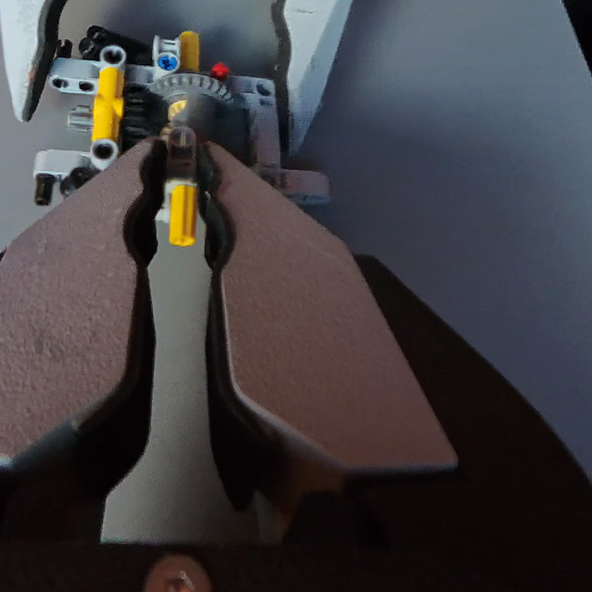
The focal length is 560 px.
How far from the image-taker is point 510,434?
78 mm

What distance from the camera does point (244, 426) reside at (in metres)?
0.074

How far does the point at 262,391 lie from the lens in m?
0.076

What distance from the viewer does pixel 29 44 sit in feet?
0.453

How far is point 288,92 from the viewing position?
0.158 meters

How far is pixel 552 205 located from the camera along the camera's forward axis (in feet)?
0.640
